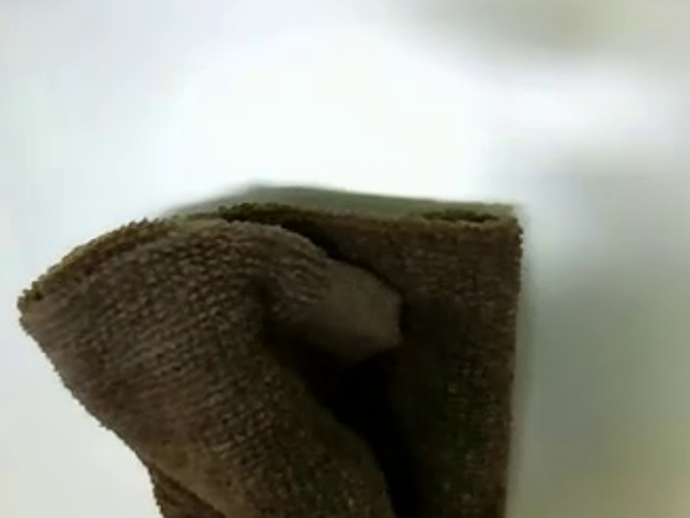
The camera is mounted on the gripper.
Pixel x=373, y=457 — depth?

12.2 cm

Depth estimate for the cloth at x=271, y=398, please. Answer "unknown" if you can't see it.

11.7 cm

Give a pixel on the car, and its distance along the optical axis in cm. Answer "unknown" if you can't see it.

unknown

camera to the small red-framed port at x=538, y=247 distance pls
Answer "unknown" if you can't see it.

unknown

